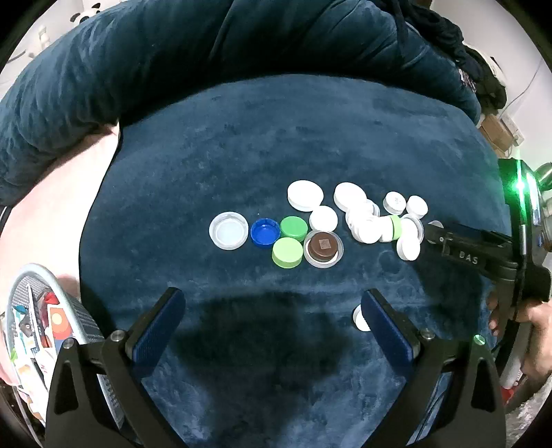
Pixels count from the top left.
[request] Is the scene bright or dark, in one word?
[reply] Bright
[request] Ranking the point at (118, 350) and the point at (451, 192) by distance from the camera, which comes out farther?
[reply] the point at (451, 192)
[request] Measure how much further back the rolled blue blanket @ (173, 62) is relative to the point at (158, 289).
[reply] 6.0 cm
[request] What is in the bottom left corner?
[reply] It is a round basket with various small items inside.
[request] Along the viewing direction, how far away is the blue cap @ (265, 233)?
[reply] 21.3 cm
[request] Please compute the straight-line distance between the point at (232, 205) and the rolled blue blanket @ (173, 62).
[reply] 30.0 cm
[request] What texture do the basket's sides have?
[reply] The basket's sides have a fine mesh texture.
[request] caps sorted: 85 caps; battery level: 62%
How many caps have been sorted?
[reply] 85 caps have been sorted.
